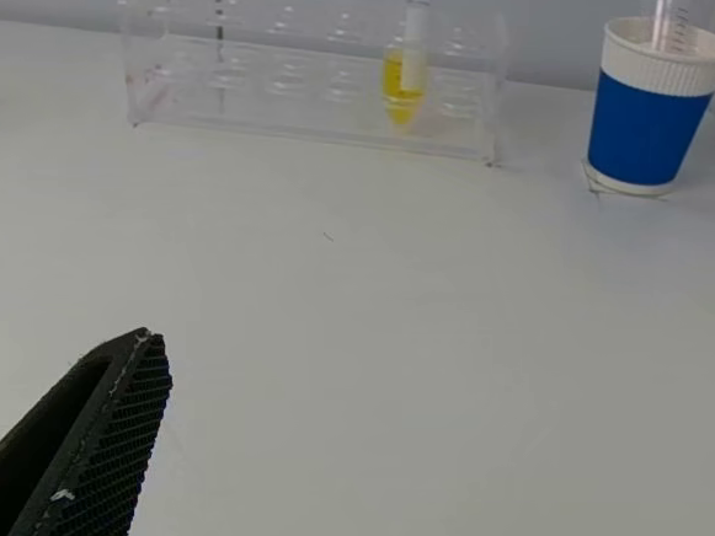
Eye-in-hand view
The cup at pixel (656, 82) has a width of 63 mm.
